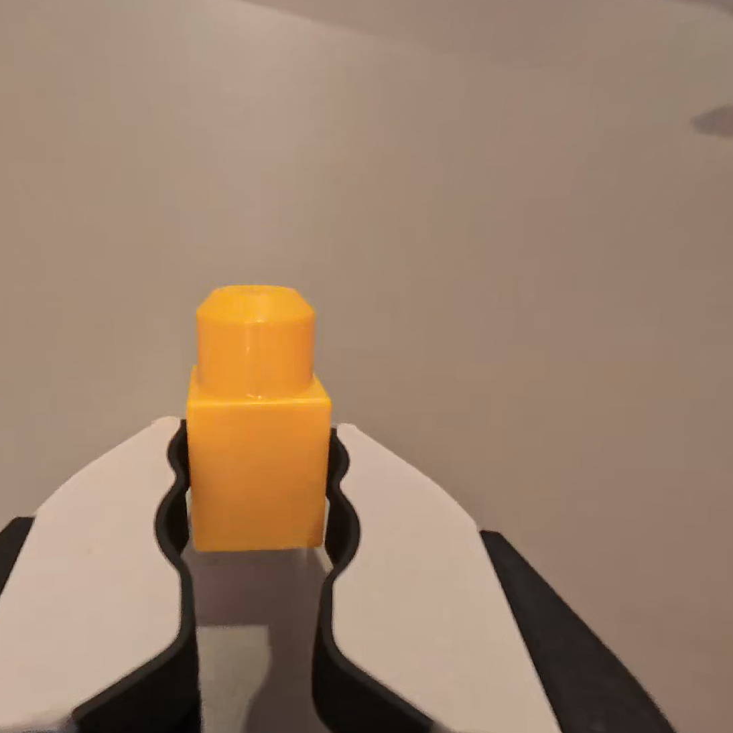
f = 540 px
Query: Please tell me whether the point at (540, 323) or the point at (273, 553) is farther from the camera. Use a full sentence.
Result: Between the point at (540, 323) and the point at (273, 553), the more distant from the lens is the point at (540, 323).
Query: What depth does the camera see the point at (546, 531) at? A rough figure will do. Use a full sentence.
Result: The point at (546, 531) is at a depth of 22 centimeters.
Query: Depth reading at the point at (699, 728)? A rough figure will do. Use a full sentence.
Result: The point at (699, 728) is at a depth of 20 centimeters.
